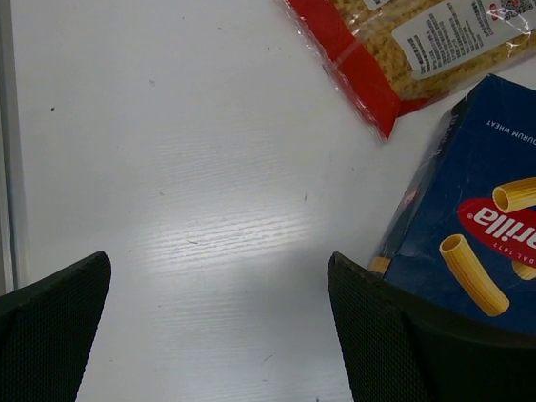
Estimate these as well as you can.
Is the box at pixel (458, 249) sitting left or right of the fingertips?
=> right
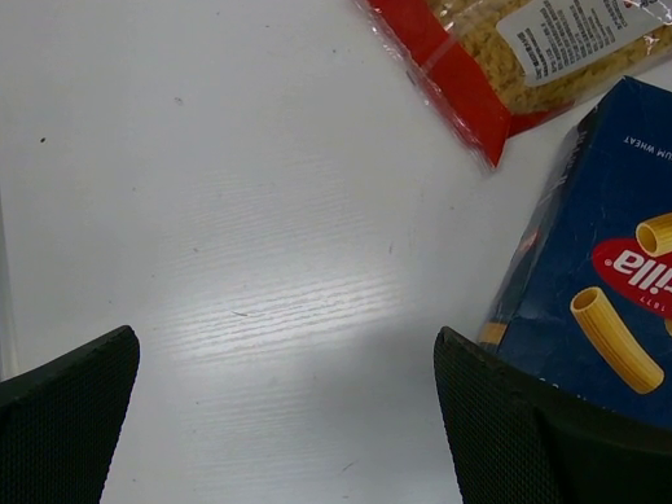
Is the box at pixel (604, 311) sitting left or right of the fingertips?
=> right
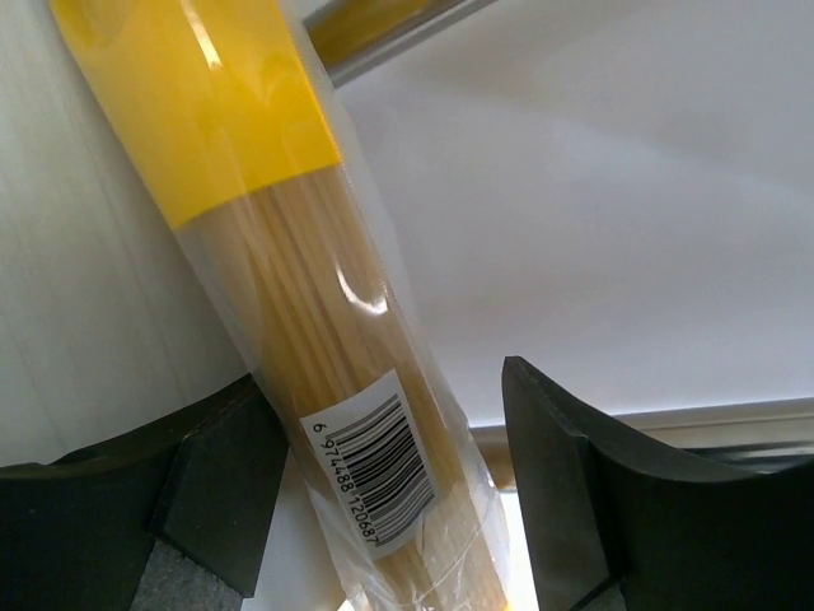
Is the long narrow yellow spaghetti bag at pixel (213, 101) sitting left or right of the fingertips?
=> left
